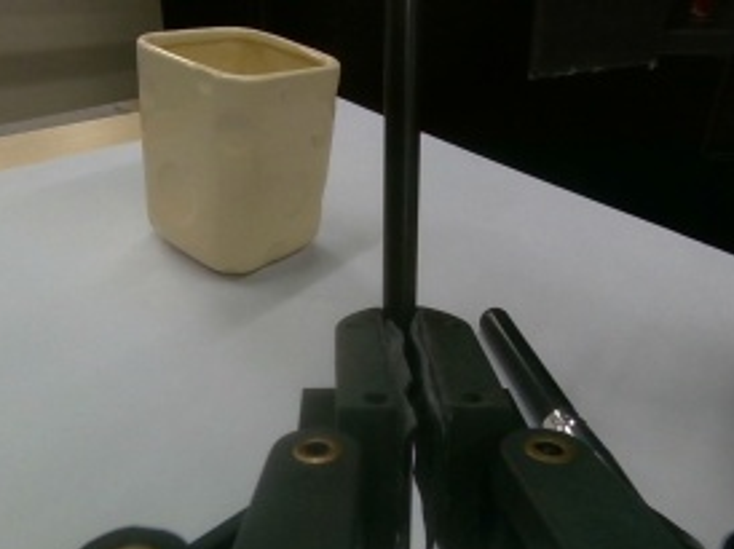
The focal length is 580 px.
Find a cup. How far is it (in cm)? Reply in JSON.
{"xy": [237, 87], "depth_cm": 25.3}
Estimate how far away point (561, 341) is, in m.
0.319
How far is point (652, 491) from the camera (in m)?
0.244
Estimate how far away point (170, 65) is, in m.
0.264
